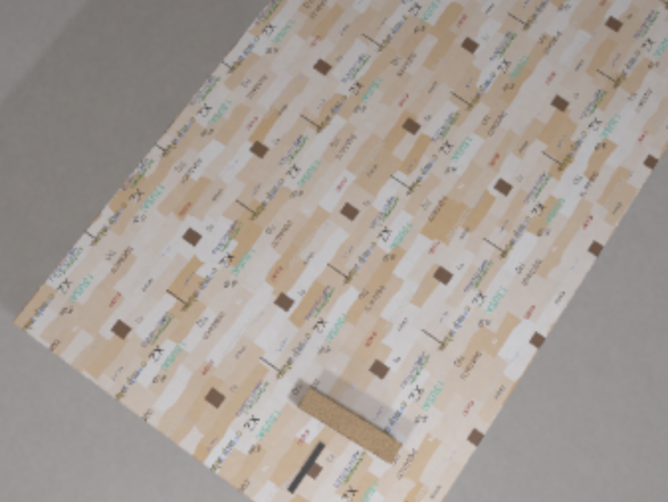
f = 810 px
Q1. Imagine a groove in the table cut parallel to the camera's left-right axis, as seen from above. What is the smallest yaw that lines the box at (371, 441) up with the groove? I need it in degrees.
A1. 31

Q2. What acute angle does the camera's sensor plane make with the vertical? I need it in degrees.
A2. 77

